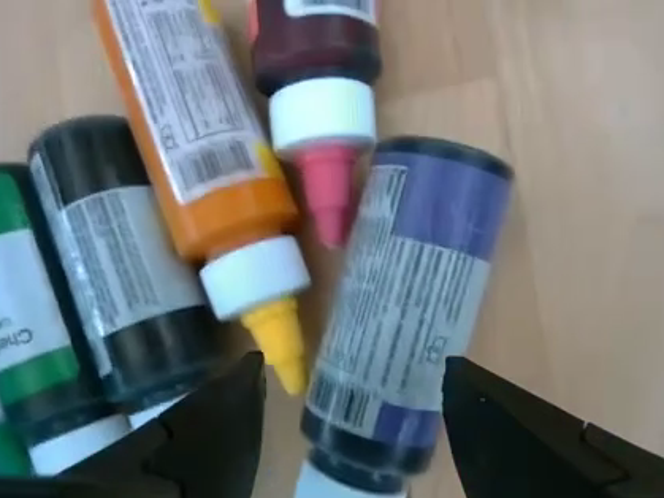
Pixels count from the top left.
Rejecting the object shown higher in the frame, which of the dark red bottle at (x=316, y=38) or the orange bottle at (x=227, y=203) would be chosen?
The orange bottle.
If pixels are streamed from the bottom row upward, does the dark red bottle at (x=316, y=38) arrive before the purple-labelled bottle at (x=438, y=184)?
No.
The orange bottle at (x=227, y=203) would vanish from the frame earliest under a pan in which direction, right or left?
Right.
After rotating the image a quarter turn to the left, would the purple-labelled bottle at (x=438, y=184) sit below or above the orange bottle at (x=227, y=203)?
Above.
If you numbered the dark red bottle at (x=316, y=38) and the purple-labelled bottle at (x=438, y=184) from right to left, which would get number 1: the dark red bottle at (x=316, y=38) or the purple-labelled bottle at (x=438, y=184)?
The purple-labelled bottle.
